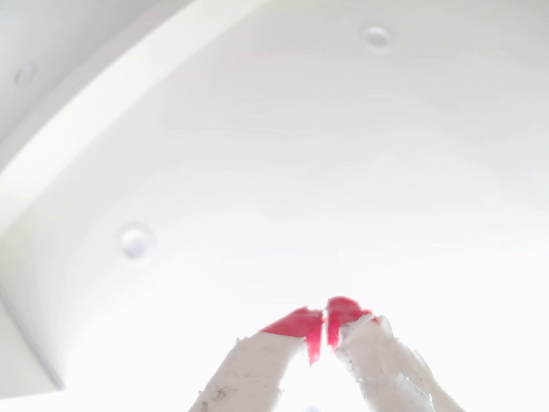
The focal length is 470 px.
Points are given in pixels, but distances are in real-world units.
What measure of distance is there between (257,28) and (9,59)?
249mm

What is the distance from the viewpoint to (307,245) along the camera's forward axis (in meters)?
0.328

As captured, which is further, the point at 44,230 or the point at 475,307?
the point at 44,230

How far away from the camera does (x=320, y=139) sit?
34.2cm

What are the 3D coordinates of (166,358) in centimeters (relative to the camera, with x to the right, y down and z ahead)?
(-8.1, 11.2, 32.5)

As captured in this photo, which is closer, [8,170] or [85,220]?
[8,170]

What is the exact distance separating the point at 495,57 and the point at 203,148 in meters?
0.253

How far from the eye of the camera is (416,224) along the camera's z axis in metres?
0.321

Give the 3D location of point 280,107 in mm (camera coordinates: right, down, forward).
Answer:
(4, -75, 351)

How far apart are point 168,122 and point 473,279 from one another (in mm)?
260

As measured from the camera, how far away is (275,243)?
1.088 feet

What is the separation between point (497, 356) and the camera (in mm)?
293

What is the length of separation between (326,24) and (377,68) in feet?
0.188

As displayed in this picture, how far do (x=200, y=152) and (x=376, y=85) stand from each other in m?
0.143

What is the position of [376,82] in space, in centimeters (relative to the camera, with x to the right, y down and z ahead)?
(7.7, -9.5, 34.5)

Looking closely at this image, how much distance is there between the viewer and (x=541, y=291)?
0.297 metres

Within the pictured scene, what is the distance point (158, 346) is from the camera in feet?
1.072

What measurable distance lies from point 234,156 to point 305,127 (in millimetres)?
57

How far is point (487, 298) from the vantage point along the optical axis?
0.303 meters

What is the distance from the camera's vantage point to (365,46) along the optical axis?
353 mm

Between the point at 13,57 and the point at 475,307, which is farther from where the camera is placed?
the point at 13,57
